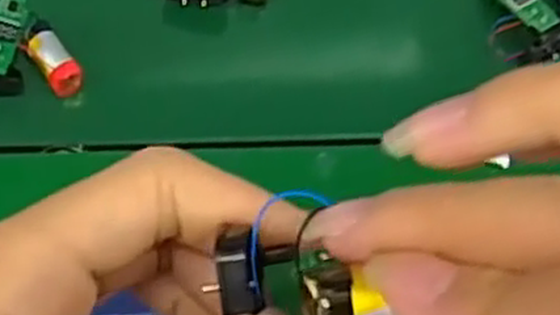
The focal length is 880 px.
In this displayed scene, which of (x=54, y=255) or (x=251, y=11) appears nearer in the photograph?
(x=54, y=255)

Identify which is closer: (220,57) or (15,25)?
(15,25)

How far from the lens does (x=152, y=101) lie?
0.437m

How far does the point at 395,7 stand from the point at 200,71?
0.105 metres

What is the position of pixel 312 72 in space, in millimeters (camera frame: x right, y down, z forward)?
(16, -43, 452)

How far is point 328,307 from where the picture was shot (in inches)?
5.92

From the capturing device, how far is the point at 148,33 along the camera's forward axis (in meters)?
0.448

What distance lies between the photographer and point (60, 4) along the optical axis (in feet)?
1.470

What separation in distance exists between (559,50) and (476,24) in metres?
0.041

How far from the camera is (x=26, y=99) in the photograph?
1.370ft

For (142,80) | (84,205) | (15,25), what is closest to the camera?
(84,205)

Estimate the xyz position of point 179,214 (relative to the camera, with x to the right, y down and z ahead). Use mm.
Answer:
(-20, 11, 172)

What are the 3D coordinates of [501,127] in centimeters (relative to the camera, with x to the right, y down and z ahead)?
(3.7, -0.5, 15.5)

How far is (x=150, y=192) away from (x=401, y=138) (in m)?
0.049

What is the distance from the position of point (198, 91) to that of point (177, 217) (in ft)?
0.903

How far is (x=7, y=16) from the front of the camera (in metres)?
0.388

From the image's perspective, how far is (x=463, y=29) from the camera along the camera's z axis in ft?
1.500

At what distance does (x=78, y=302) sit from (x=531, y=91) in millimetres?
88

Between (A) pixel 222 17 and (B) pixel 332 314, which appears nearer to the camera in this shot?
(B) pixel 332 314

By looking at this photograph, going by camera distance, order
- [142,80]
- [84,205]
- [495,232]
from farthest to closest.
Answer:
[142,80]
[84,205]
[495,232]

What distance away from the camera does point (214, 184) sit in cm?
17.5

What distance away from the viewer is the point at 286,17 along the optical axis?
1.509 ft
